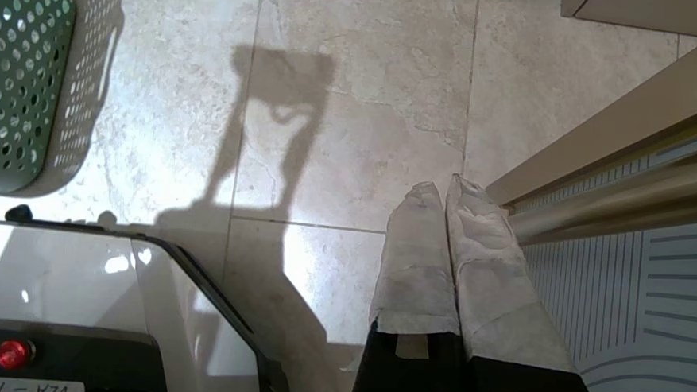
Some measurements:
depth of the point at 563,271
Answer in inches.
17.6 inches

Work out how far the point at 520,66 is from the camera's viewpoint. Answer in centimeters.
78.2 centimeters

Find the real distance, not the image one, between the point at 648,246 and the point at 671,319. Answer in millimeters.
52 millimeters

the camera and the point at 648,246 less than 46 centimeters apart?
yes

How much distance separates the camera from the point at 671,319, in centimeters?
28.1 centimeters

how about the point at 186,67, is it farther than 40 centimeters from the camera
yes

